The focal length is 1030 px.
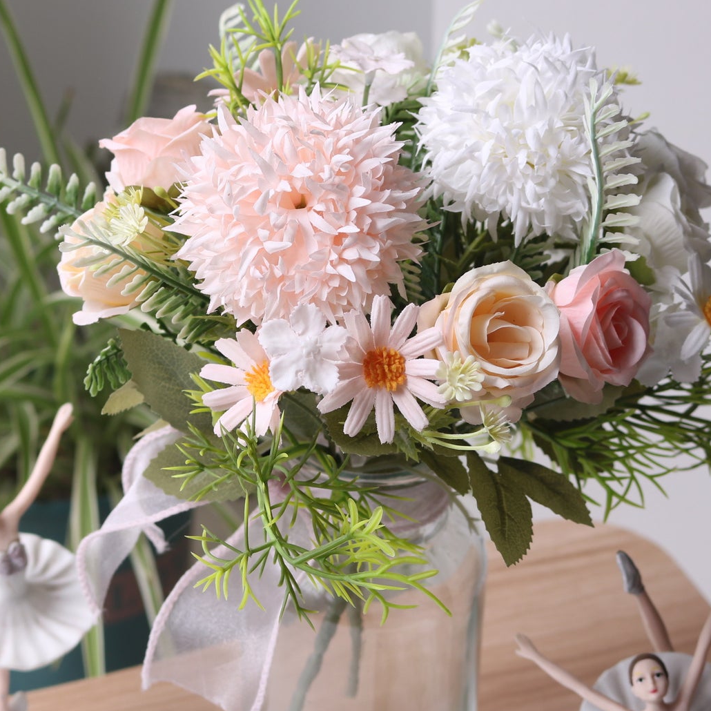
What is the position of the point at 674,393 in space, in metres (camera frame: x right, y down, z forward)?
(0.20, 0.02, 0.63)

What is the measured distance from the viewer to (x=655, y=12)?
1192 mm

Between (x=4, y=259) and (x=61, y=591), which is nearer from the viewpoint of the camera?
(x=61, y=591)

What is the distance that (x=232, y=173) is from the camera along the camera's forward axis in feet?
1.33

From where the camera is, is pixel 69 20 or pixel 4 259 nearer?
pixel 4 259

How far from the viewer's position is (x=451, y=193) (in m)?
0.45

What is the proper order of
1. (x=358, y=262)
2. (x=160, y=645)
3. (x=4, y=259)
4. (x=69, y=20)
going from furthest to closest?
(x=69, y=20) → (x=4, y=259) → (x=160, y=645) → (x=358, y=262)

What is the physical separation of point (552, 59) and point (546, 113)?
0.03 metres

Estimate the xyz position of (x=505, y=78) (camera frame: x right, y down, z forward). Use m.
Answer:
(0.06, -0.12, 0.44)

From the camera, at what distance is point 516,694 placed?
31.0 inches

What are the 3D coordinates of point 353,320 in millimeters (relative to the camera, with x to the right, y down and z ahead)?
(-1, -14, 403)

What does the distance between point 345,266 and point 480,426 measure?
11cm

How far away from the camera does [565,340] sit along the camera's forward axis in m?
0.42

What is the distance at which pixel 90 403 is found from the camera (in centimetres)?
142

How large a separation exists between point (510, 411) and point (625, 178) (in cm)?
11

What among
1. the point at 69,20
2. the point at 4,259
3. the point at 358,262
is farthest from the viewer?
the point at 69,20

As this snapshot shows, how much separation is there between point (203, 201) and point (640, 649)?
1.92 ft

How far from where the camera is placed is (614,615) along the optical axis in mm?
854

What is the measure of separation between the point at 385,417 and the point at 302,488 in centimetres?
13

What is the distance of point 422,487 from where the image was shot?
548 millimetres

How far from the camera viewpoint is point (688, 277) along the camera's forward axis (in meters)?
0.47

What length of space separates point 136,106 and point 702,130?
78 cm
